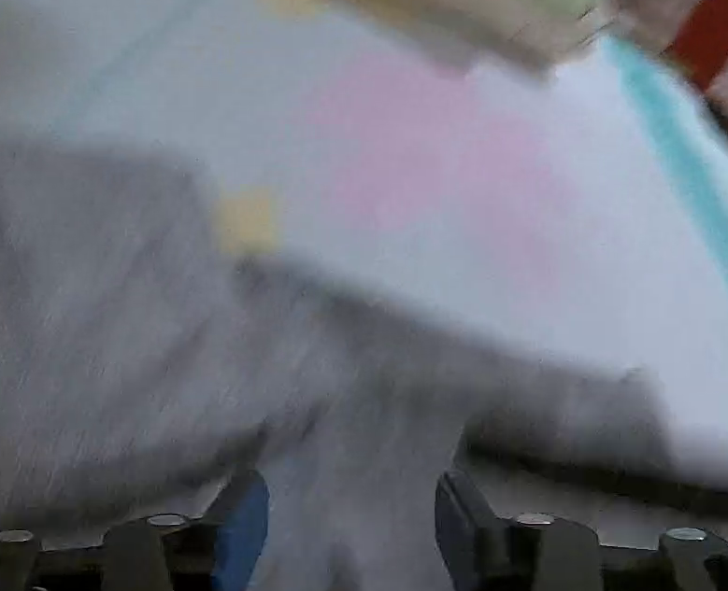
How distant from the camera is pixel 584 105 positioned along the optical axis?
0.77 meters

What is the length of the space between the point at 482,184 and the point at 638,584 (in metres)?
0.41

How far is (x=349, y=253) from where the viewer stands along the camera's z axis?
354 millimetres

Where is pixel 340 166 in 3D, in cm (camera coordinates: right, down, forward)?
(-1.4, -7.6, 41.3)

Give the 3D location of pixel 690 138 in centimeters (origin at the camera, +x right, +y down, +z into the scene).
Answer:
(47.4, -23.5, 94.2)

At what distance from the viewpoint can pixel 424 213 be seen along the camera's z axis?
41.7cm

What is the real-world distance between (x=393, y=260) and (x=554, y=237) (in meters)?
0.16

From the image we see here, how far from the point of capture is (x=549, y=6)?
71.7 cm

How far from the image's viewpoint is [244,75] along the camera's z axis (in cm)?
44.6

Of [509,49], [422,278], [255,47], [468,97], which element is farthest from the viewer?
[509,49]

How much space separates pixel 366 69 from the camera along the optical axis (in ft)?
1.78

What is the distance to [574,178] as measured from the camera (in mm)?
576

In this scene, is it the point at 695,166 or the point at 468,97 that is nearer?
the point at 468,97

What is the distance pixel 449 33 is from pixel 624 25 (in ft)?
2.15

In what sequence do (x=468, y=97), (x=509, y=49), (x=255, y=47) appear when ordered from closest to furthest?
(x=255, y=47) < (x=468, y=97) < (x=509, y=49)

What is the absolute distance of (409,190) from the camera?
42.7cm

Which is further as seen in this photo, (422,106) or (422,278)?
(422,106)

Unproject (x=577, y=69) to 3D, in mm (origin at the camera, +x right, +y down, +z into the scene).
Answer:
(282, -302, 880)

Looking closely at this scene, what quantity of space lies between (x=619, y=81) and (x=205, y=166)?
2.632ft

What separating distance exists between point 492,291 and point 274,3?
0.34 m

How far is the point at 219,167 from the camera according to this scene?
0.36m

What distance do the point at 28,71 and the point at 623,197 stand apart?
1.611 feet
